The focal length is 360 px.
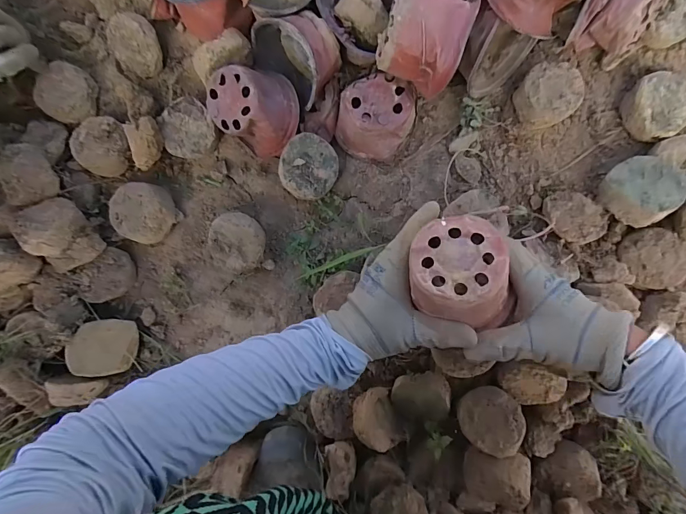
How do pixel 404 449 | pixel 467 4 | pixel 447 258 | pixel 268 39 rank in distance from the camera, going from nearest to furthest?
pixel 447 258 < pixel 467 4 < pixel 268 39 < pixel 404 449

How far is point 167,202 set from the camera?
46.2 cm

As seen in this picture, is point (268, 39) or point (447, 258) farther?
point (268, 39)

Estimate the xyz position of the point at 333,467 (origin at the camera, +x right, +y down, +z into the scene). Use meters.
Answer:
(-0.011, 0.260, 0.451)

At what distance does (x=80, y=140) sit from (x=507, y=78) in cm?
52.9

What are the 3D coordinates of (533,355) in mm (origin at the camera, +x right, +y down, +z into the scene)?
(151, 77, 288)

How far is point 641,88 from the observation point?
41.3 centimetres

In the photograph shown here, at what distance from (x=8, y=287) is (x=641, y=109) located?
0.79 m

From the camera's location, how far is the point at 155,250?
1.641 ft

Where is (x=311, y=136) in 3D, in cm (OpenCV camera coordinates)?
(-3.7, -14.2, 43.0)

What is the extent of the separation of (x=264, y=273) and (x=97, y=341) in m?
0.22

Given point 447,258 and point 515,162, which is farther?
point 515,162

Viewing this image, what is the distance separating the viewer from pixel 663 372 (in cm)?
24.5

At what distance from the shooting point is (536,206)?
447mm

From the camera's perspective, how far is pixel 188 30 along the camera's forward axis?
0.47 meters

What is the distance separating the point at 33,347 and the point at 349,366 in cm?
46.0

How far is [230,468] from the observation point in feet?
1.45

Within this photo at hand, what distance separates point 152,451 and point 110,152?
37.2cm

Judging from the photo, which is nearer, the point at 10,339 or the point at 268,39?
the point at 268,39

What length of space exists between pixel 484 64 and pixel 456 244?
299 millimetres

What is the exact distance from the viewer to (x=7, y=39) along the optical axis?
406 mm

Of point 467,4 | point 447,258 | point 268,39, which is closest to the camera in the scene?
point 447,258

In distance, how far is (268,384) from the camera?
0.29m
